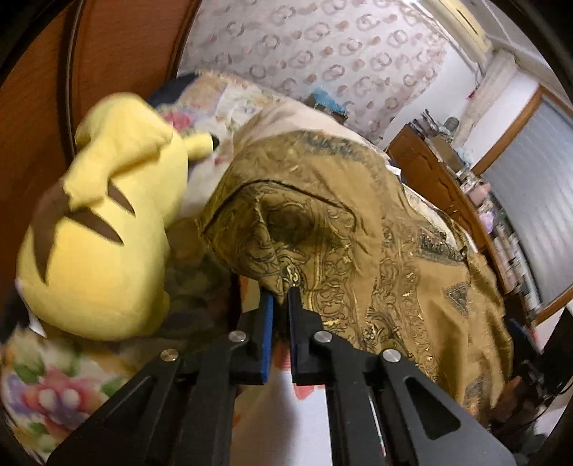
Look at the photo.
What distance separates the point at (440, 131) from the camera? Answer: It's roughly 1.458 m from the lens.
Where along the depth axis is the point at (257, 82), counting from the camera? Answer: The camera is 1.572 m from the point at (257, 82).
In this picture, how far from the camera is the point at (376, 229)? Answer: That's 0.174 m.
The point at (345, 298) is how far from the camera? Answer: Its depth is about 0.143 m.
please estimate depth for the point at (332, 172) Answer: Around 0.180 m.
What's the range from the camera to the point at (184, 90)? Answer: The depth is 0.671 m.
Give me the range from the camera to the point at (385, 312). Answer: I'd say 0.155 m.
